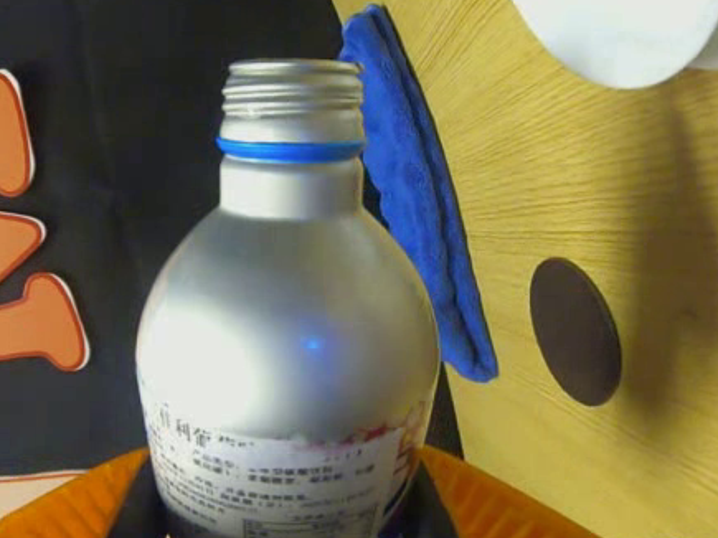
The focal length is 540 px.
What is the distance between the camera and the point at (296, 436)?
About 7.6cm.

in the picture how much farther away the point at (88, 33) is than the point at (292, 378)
About 32.5cm.

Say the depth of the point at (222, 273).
About 8.3cm.

